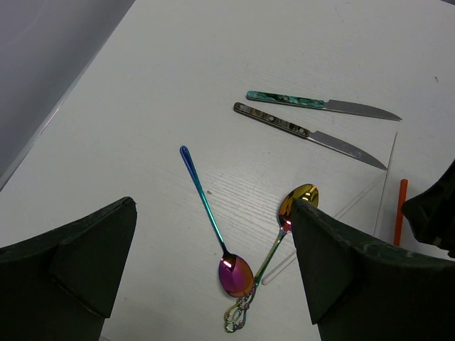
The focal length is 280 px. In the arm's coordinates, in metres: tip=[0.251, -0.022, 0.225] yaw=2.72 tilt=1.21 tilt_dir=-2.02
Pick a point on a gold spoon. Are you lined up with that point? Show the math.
Gold spoon: at (307, 192)
Going straight down, the gripper lands at: (205, 241)
Offset right in the image ≈ 0.125 m
Offset up in the image ≈ 0.058 m
Image right, in the arm's axes = (cos(yaw), sin(yaw)) = (cos(2.72), sin(2.72)) = (-0.912, 0.409)
Image up, in the arm's axes = (-sin(yaw), cos(yaw)) = (-0.409, -0.912)
Move = offset right × image right + offset up × image up = 0.125 × (-0.912, 0.409) + 0.058 × (-0.409, -0.912) = (-0.138, -0.002) m
Target = tip + move = (0.251, -0.022) + (-0.138, -0.002) = (0.113, -0.024) m
Distance to move = √((-0.138)² + (-0.002)²) = 0.138 m
Lined up (within 0.02 m)? 0.138 ≥ 0.02, so no
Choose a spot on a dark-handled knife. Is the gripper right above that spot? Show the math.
Dark-handled knife: at (318, 138)
Going straight down, the gripper lands at: (205, 241)
Offset right in the image ≈ 0.158 m
Offset up in the image ≈ 0.146 m
Image right, in the arm's axes = (cos(yaw), sin(yaw)) = (cos(2.72), sin(2.72)) = (-0.912, 0.409)
Image up, in the arm's axes = (-sin(yaw), cos(yaw)) = (-0.409, -0.912)
Move = offset right × image right + offset up × image up = 0.158 × (-0.912, 0.409) + 0.146 × (-0.409, -0.912) = (-0.204, -0.069) m
Target = tip + move = (0.251, -0.022) + (-0.204, -0.069) = (0.047, -0.091) m
Distance to move = √((-0.204)² + (-0.069)²) = 0.215 m
Lined up (within 0.02 m)? 0.215 ≥ 0.02, so no
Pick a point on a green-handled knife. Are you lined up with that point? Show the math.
Green-handled knife: at (357, 109)
Going straight down, the gripper lands at: (205, 241)
Offset right in the image ≈ 0.224 m
Offset up in the image ≈ 0.195 m
Image right, in the arm's axes = (cos(yaw), sin(yaw)) = (cos(2.72), sin(2.72)) = (-0.912, 0.409)
Image up, in the arm's axes = (-sin(yaw), cos(yaw)) = (-0.409, -0.912)
Move = offset right × image right + offset up × image up = 0.224 × (-0.912, 0.409) + 0.195 × (-0.409, -0.912) = (-0.284, -0.086) m
Target = tip + move = (0.251, -0.022) + (-0.284, -0.086) = (-0.033, -0.108) m
Distance to move = √((-0.284)² + (-0.086)²) = 0.297 m
Lined up (within 0.02 m)? 0.297 ≥ 0.02, so no
